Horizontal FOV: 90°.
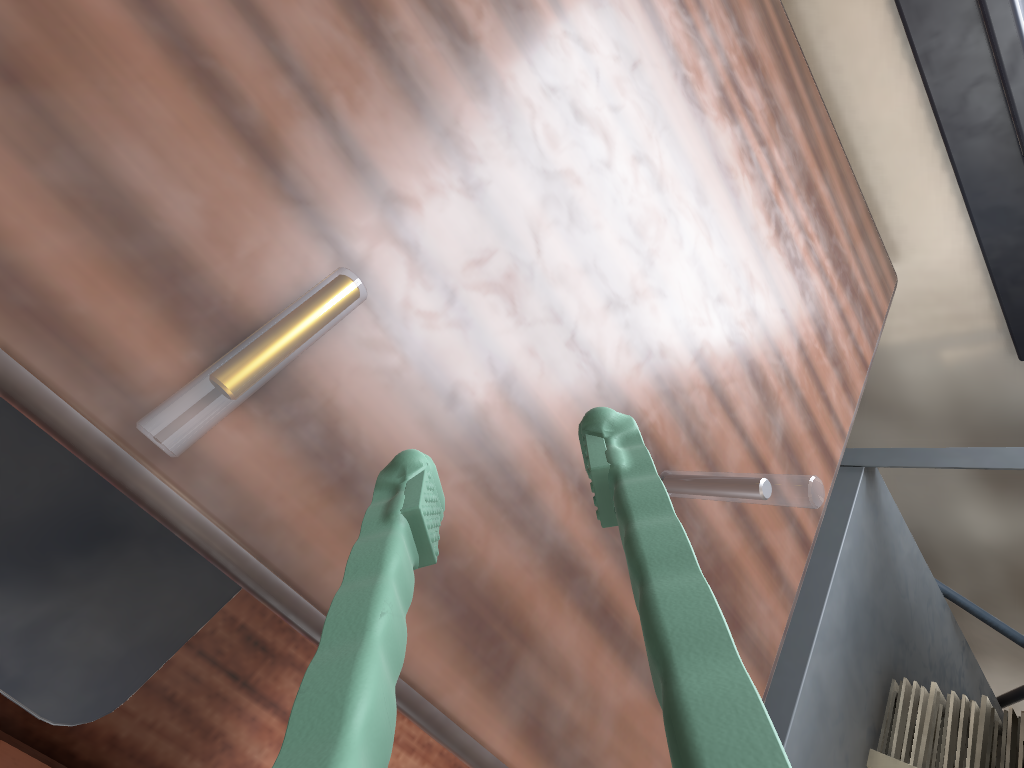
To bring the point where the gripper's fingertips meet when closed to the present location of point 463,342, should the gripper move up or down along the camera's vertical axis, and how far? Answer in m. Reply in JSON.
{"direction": "up", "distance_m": 0.050}

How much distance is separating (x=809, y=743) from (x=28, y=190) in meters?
0.671

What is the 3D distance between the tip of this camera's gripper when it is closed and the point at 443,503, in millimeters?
26

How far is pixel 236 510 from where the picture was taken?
201 mm

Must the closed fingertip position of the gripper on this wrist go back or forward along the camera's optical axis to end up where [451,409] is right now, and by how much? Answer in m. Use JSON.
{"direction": "forward", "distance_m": 0.092}

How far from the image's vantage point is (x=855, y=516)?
586mm

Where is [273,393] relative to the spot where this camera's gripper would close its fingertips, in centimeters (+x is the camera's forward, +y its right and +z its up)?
(4.3, -10.0, 2.3)

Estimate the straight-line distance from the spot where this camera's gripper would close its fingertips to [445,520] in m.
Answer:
0.098

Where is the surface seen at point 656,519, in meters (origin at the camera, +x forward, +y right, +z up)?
(0.106, 0.030, -0.028)

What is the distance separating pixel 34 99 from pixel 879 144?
0.806m

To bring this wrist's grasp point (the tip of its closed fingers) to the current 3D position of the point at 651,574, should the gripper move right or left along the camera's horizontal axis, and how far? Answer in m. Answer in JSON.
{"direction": "right", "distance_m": 0.025}

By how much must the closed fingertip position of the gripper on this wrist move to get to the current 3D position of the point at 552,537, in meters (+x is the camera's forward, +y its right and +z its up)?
(0.121, 0.024, -0.061)

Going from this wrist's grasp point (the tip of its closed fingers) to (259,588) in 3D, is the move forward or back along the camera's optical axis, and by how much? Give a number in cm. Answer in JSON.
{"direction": "forward", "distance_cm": 3.4}

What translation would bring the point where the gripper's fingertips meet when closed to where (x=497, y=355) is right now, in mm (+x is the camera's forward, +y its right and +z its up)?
(112, -8, 43)

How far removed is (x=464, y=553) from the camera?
0.847ft

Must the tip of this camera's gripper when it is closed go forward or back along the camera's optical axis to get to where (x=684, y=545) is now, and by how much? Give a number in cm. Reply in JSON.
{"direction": "back", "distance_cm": 7.6}

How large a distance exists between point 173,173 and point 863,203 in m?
0.738

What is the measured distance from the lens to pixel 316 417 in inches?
8.78

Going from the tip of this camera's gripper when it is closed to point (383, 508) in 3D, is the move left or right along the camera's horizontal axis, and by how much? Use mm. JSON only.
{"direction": "left", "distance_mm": 35}

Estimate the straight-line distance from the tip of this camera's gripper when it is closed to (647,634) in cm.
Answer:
9.6
